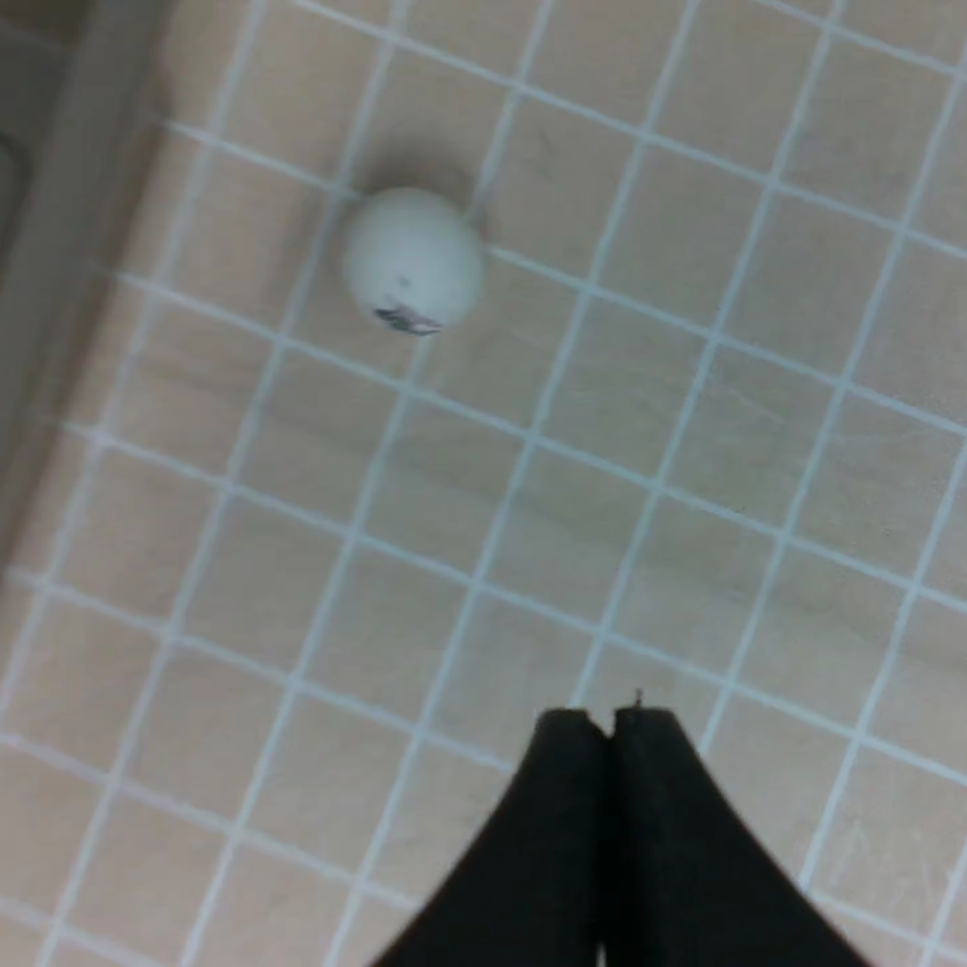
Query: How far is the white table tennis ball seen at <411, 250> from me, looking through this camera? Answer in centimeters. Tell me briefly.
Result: Estimated at 32.1 cm.
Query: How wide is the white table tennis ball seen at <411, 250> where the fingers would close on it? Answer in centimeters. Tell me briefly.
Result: Approximately 3.7 cm.
